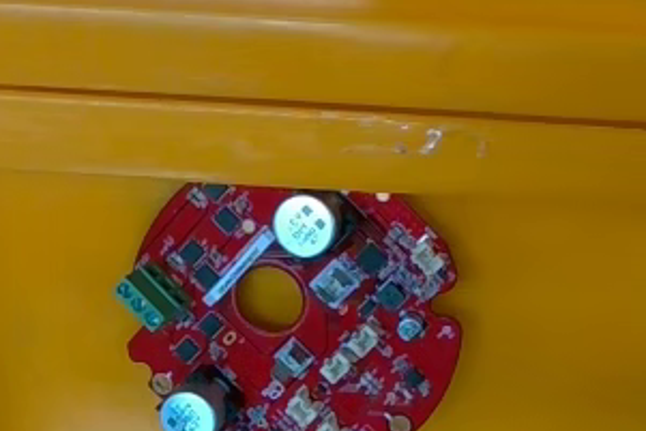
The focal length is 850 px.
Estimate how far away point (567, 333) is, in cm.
24.2
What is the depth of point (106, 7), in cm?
14.7
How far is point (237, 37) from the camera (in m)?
0.15
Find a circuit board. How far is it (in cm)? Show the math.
Position in the image: (368, 354)
Edges: (138, 320), (460, 340)
Apparent size = √((460 − 138)² + (340 − 320)²) = 323 px
Actual size ≈ 8.6 cm
Depth = focal length × actual size ÷ apparent size = 850 × 8.6 ÷ 323 = 22.6 cm
